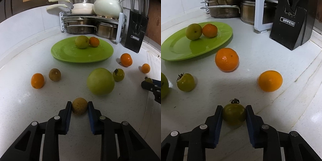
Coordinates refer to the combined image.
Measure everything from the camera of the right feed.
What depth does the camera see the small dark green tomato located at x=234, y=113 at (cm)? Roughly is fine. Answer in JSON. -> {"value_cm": 10}
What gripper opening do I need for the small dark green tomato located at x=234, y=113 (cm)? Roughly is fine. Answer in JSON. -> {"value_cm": 3}
